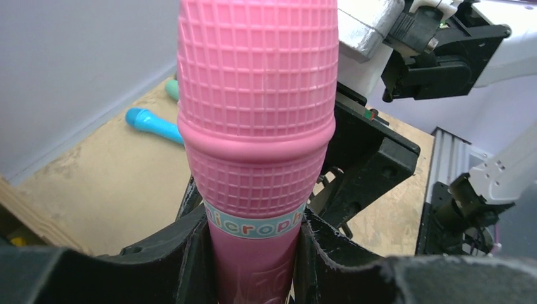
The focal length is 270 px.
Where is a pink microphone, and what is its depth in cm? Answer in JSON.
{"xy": [258, 47], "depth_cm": 5.8}
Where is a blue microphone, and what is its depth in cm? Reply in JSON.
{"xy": [140, 118], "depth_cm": 57.0}
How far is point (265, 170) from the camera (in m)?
0.070
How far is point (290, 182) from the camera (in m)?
0.076
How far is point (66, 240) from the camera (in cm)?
28.5
